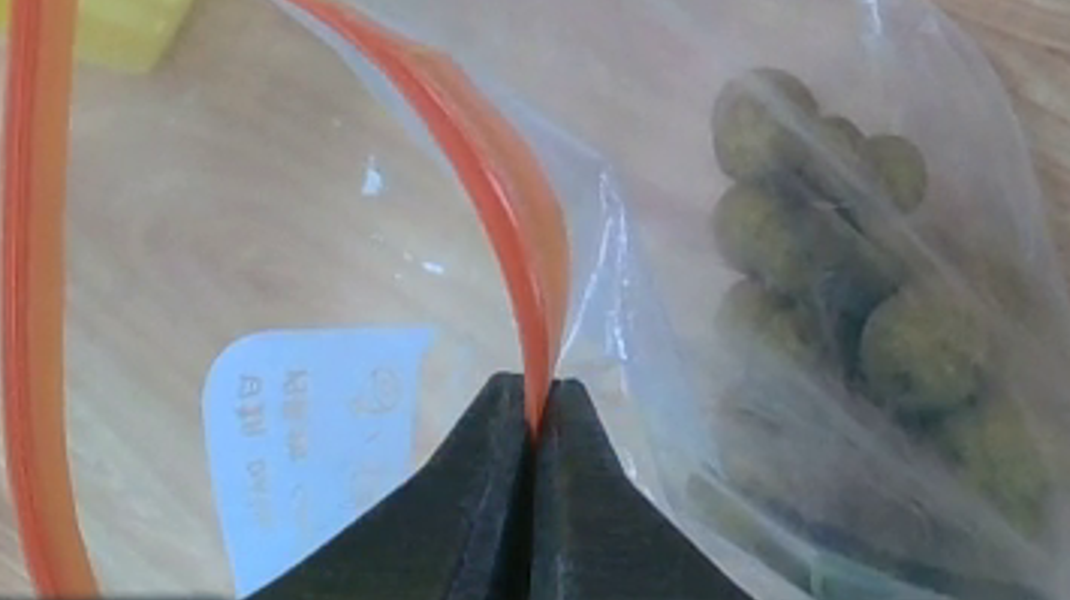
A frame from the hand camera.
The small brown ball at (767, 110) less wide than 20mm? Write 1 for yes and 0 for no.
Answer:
0
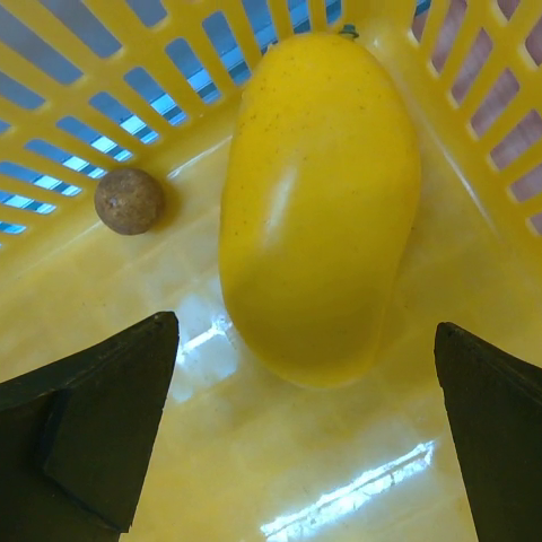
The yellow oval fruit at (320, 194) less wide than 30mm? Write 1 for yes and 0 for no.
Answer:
0
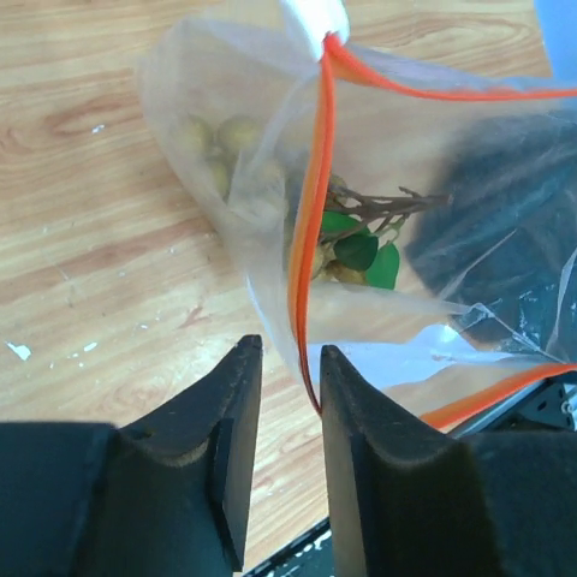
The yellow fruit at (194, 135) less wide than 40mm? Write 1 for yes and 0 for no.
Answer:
1
